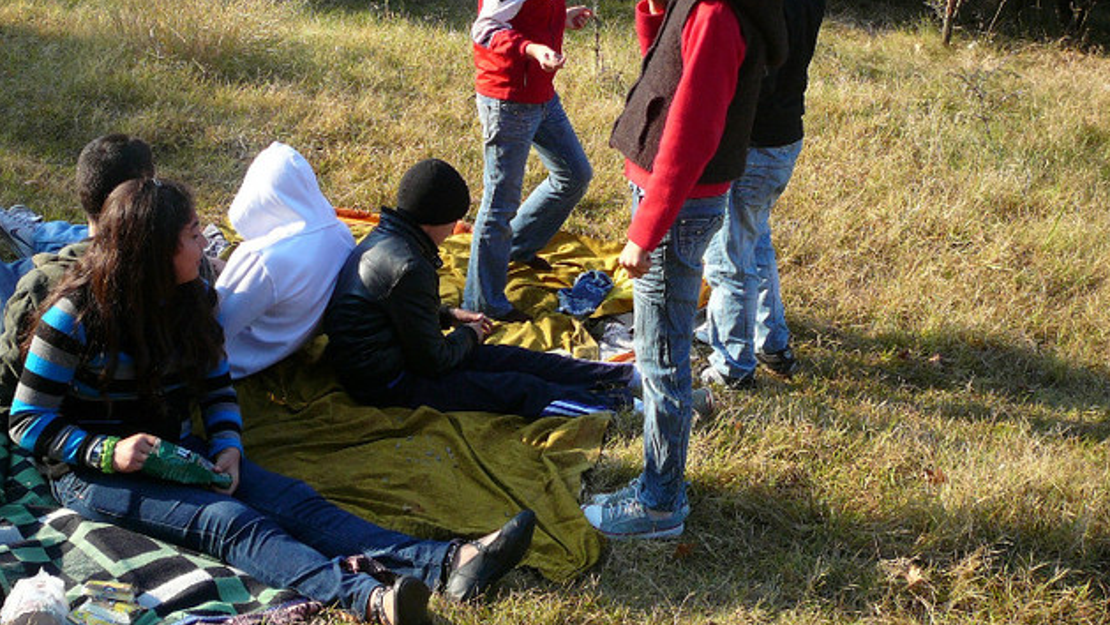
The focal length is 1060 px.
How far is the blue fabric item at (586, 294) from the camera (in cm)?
485.2
